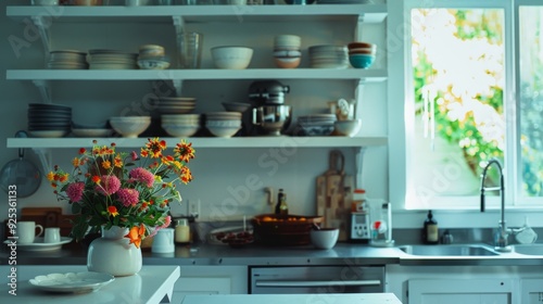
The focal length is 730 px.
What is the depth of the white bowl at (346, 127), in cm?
382.4
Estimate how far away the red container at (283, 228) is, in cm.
378.7
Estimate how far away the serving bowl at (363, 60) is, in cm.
380.9
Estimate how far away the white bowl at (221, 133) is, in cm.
377.0
